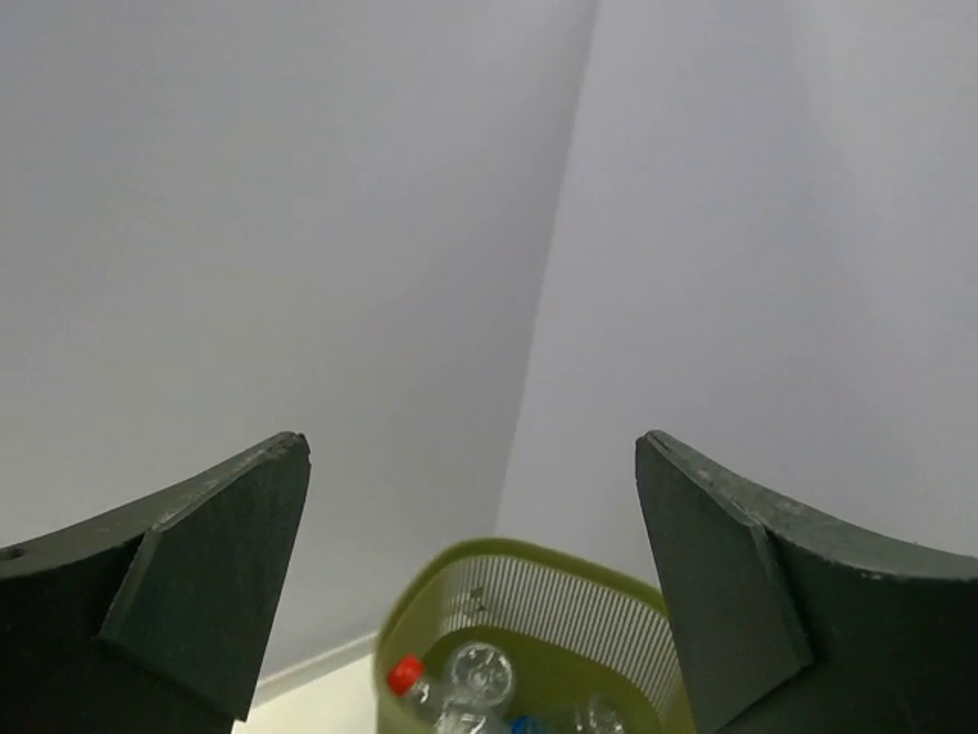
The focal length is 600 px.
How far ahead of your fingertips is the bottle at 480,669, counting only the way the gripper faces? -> approx. 0.043 m
